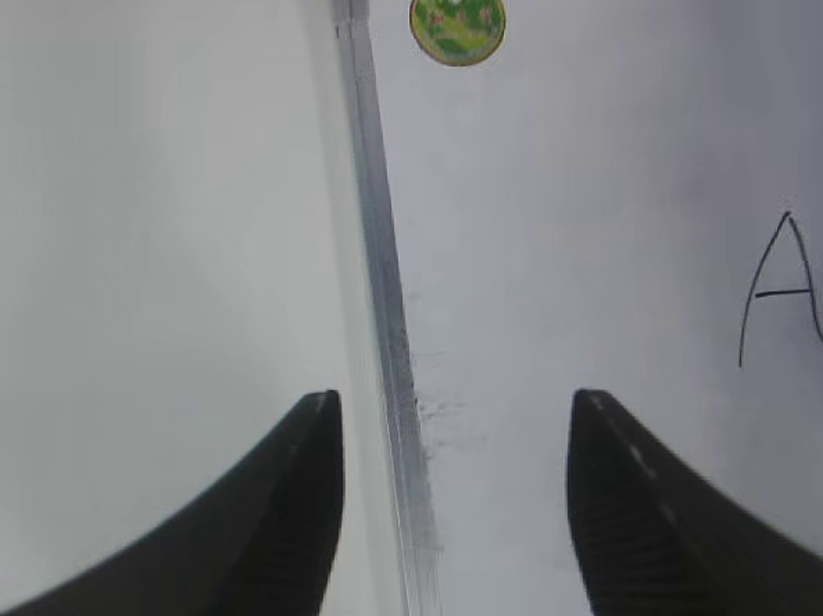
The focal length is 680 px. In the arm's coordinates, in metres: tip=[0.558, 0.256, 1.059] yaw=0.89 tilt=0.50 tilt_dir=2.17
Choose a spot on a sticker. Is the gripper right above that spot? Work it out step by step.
Sticker: at (458, 14)
Going straight down, the gripper lands at: (379, 375)
Offset right in the image ≈ 0.041 m
Offset up in the image ≈ 0.200 m
Image right, in the arm's axes = (cos(yaw), sin(yaw)) = (cos(0.89), sin(0.89)) = (0.629, 0.777)
Image up, in the arm's axes = (-sin(yaw), cos(yaw)) = (-0.777, 0.629)
Move = offset right × image right + offset up × image up = 0.041 × (0.629, 0.777) + 0.200 × (-0.777, 0.629) = (-0.130, 0.158) m
Goal = tip + move = (0.558, 0.256) + (-0.130, 0.158) = (0.428, 0.414) m
Length of the move = √((-0.130)² + 0.158²) = 0.205 m
Lined up (within 0.02 m)? 0.205 ≥ 0.02, so no
